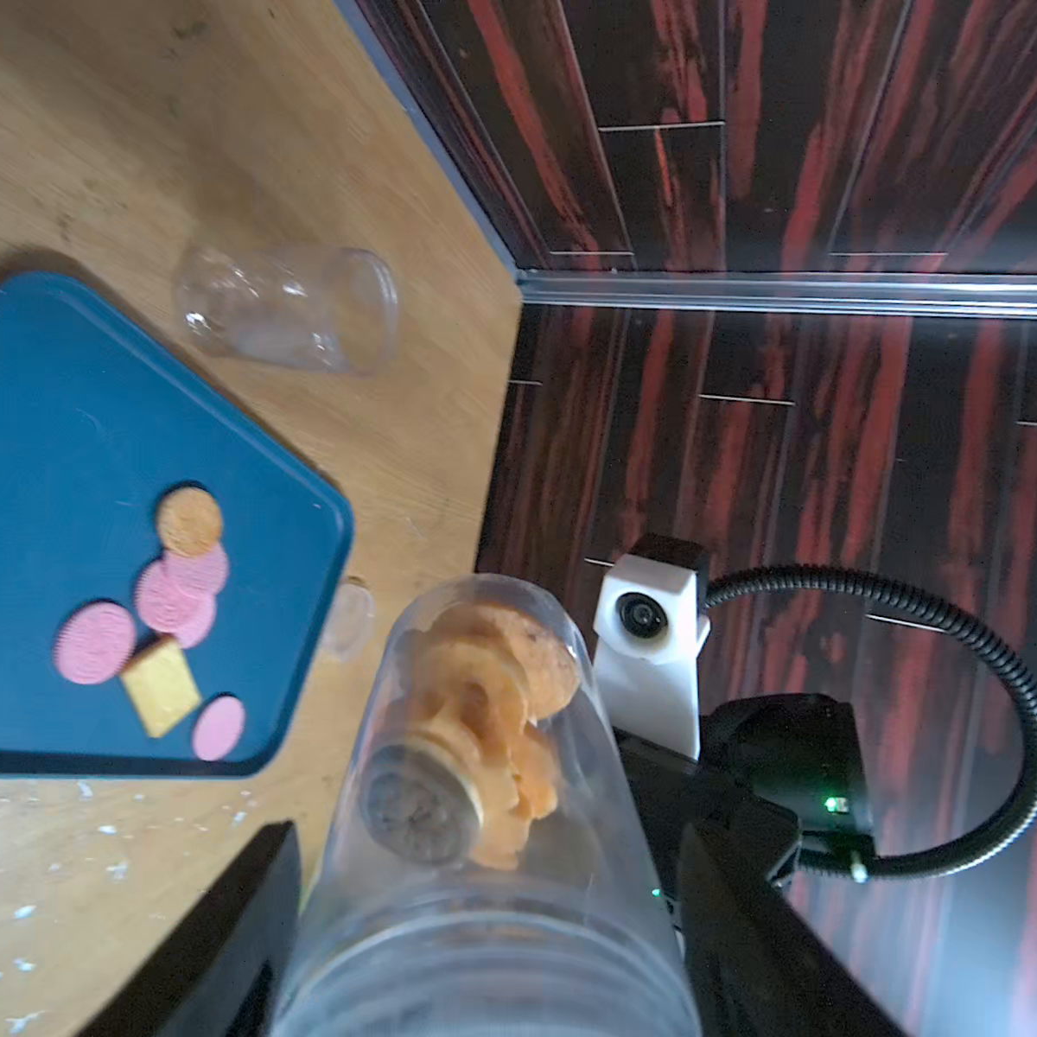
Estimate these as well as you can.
which is longer irl, the blue tray seen at 65,423 or the yellow square seen at 157,678
the blue tray
Tell me whether the pink disc seen at 99,632 needs to go down or up in the image to reach the blue tray seen at 65,423.
up
Would a finger opening of 1.9 cm be too small for the pink disc seen at 99,632? (Y/N)
Y
In the photo, compared with the blue tray seen at 65,423, is the yellow square seen at 157,678 down or up?
down
Measured from the camera's view, what's the offset of the pink round cookie seen at 180,613 from the blue tray seen at 65,423 in left/right, up/down and forward/back?
2.3 cm right / 10.2 cm down / 7.0 cm forward
